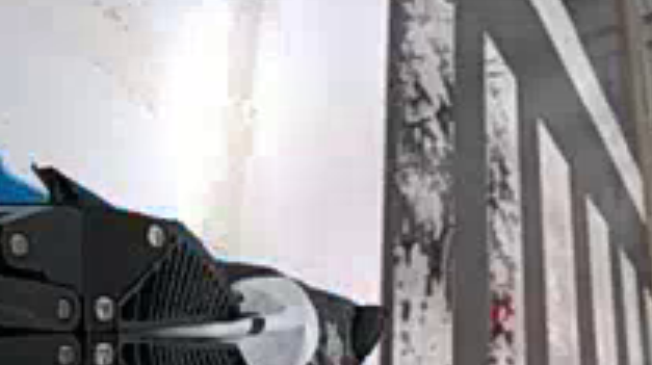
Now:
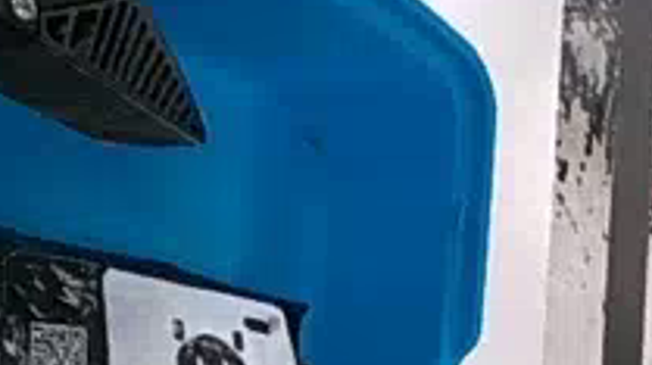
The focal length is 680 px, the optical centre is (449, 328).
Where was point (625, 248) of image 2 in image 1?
out of view
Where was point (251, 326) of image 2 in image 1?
out of view
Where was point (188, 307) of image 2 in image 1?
out of view
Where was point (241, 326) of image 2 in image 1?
out of view
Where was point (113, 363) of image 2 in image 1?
out of view
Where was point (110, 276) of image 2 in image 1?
out of view
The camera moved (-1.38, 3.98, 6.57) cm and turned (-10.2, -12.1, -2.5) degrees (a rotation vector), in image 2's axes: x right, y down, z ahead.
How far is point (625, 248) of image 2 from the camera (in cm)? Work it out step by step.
Match in image 1: out of view, so can't triangulate
Depth by eye ≈ 236.5 cm
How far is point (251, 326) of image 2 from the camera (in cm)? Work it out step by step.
Match in image 1: out of view, so can't triangulate
Depth by eye ≈ 23.2 cm
